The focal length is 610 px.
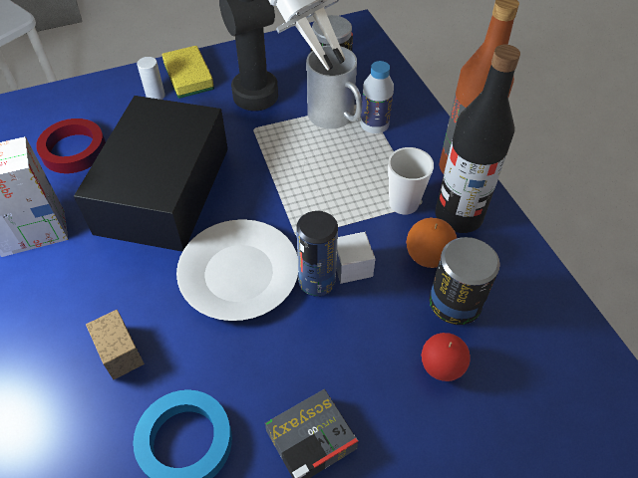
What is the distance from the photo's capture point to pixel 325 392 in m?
0.752

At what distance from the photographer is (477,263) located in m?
0.771

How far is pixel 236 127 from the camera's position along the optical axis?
1075 mm

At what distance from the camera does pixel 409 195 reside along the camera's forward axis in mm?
913

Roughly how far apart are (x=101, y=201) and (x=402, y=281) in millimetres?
440

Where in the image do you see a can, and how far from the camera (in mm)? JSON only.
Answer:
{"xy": [317, 252], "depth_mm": 779}

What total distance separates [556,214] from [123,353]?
5.243ft

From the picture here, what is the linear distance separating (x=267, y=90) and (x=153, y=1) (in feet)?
6.238

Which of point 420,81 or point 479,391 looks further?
point 420,81

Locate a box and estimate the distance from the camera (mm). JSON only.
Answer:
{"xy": [311, 435], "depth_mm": 721}

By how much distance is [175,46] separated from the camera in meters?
2.502

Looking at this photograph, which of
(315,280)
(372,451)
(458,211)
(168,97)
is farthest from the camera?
(168,97)

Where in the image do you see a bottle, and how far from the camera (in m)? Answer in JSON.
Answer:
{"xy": [478, 147], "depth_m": 0.795}

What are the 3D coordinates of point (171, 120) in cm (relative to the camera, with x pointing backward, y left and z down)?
(-95.1, 22.8, -18.3)

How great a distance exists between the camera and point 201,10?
265.4cm

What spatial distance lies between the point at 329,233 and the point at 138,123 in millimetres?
383

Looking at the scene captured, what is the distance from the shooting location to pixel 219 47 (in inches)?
47.71

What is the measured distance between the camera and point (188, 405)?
752 mm

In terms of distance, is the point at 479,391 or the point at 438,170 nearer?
the point at 479,391

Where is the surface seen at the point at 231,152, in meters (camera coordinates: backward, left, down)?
(-1.038, 0.148, -0.146)
